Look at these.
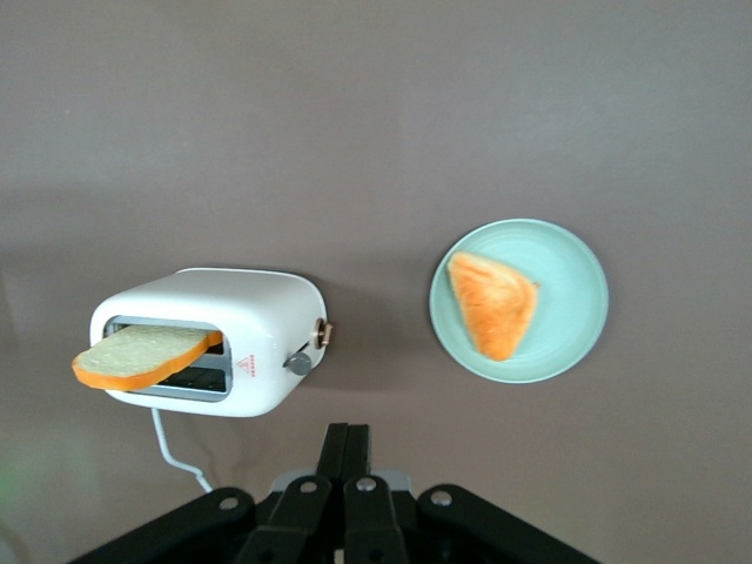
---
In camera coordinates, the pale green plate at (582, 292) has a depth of 52.7 cm.
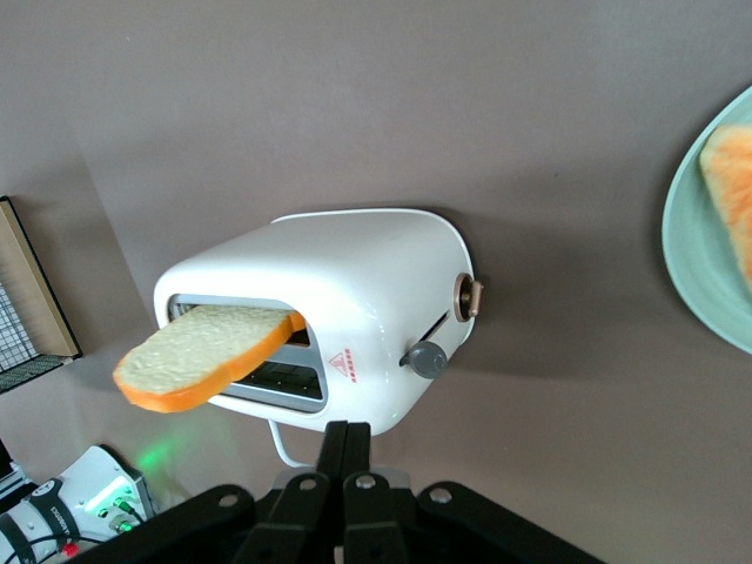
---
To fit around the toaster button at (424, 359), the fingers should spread 2.3 cm.
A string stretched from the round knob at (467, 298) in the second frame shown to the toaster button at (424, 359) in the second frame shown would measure 10.0 cm.
